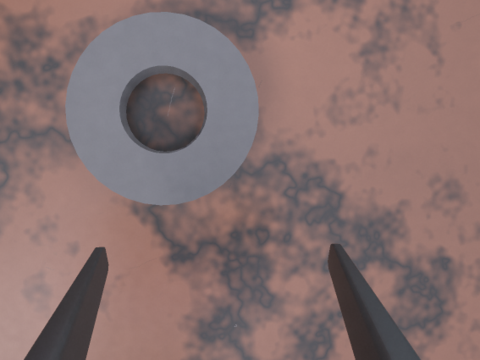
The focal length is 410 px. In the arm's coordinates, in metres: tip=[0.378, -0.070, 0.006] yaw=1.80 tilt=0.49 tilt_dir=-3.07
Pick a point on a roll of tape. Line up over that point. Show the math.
Roll of tape: at (140, 60)
Spot straight below the gripper: (206, 218)
Offset right in the picture ≈ -0.025 m
Offset up in the picture ≈ 0.062 m
Picture right, in the arm's axes = (cos(yaw), sin(yaw)) = (cos(1.80), sin(1.80)) = (-0.227, 0.974)
Picture up, in the arm's axes = (-sin(yaw), cos(yaw)) = (-0.974, -0.227)
Move = offset right × picture right + offset up × picture up = -0.025 × (-0.227, 0.974) + 0.062 × (-0.974, -0.227) = (-0.055, -0.038) m
Target = tip + move = (0.378, -0.070) + (-0.055, -0.038) = (0.323, -0.108) m
Distance to move = √((-0.055)² + (-0.038)²) = 0.067 m
Already lined up (within 0.02 m)? 0.067 ≥ 0.02, so no
